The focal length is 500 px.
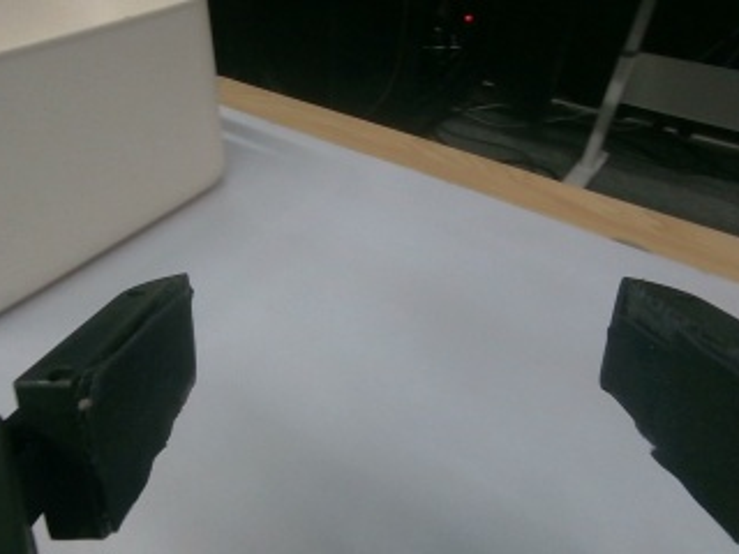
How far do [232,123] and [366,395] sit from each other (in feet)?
1.168

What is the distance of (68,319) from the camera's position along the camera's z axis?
304 mm

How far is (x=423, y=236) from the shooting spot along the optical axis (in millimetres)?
384

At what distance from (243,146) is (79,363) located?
0.443 m

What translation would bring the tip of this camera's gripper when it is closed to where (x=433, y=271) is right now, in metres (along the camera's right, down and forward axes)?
(0.040, -0.010, 0.242)

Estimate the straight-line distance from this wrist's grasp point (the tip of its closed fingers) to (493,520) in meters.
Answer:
0.166

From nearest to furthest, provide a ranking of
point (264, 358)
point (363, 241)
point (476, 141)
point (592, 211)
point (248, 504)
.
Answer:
point (248, 504), point (264, 358), point (363, 241), point (592, 211), point (476, 141)

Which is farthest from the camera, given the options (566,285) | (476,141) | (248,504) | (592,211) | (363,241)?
(476,141)

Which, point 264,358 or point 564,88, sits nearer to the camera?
point 264,358

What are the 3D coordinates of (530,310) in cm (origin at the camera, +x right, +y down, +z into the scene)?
(10.4, 2.2, 33.1)

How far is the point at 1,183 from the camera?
0.856 ft

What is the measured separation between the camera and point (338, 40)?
1.451 m

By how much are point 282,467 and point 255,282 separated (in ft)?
0.443

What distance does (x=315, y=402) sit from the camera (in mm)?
270

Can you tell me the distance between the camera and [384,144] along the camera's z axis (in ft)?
1.764

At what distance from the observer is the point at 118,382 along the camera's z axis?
0.067 meters

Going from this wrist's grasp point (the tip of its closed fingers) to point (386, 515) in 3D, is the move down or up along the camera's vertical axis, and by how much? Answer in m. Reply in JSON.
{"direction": "down", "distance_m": 0.102}

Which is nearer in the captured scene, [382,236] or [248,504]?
[248,504]

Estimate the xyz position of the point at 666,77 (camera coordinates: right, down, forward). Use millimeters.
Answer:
(868, -586, 1500)

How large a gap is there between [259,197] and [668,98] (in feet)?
5.124

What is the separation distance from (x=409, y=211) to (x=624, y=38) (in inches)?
64.79

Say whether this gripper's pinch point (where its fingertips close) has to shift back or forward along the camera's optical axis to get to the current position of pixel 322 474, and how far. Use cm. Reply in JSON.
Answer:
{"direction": "forward", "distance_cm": 12.8}

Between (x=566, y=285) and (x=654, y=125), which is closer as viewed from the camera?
(x=566, y=285)

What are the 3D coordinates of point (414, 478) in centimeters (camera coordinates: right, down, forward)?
(2.1, 9.7, 24.3)

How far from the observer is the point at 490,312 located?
328mm

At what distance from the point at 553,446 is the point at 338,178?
0.914 ft

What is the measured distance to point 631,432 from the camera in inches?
10.56
